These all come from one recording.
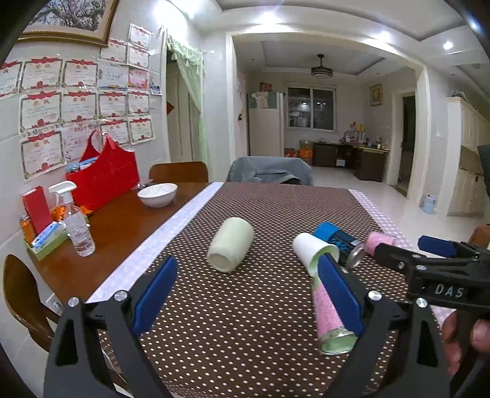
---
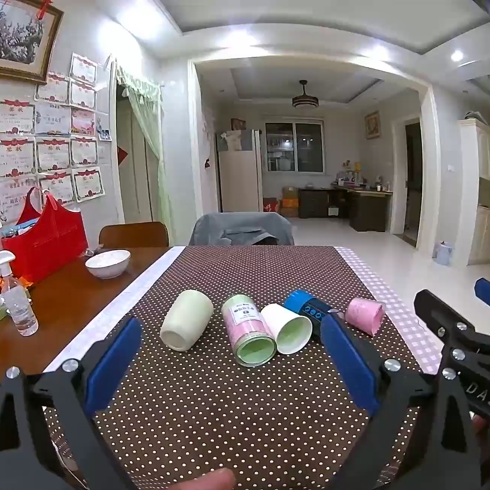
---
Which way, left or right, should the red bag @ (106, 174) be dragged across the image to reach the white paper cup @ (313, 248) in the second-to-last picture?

right

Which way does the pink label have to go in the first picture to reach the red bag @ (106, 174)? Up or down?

up

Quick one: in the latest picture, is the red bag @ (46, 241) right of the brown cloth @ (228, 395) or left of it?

left

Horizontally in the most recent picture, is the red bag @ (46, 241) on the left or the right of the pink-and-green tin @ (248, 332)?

left

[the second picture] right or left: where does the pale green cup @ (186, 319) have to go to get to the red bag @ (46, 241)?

left

